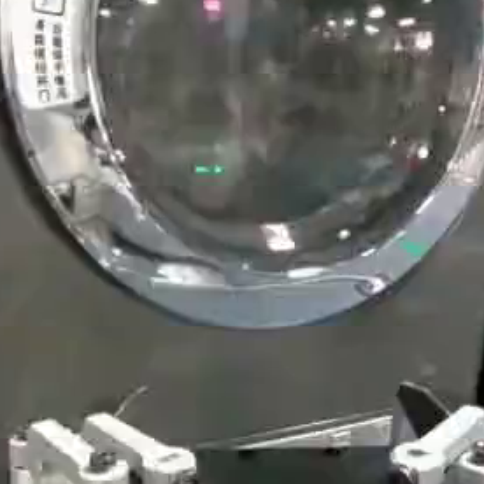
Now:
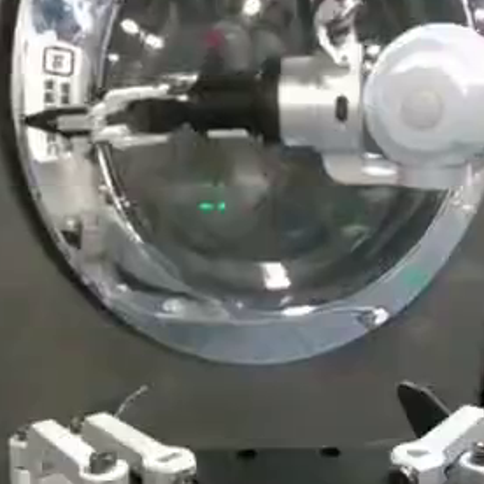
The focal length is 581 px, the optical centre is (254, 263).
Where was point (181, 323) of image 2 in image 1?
[179, 289]
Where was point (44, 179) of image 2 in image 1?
[37, 139]
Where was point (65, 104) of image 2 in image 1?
[57, 47]
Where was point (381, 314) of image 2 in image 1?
[378, 284]
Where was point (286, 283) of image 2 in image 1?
[290, 245]
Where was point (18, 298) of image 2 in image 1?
[8, 258]
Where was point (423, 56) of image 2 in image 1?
moved
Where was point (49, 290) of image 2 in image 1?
[41, 250]
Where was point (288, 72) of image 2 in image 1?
moved
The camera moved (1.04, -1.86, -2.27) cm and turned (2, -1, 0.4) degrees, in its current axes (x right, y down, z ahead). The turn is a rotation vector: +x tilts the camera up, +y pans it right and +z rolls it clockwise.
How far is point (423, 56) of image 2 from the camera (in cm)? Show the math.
In image 1: it moved, so can't triangulate
Depth by eye ≈ 42.1 cm
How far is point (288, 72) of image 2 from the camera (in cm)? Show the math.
In image 1: it moved, so can't triangulate
Depth by eye ≈ 47.5 cm
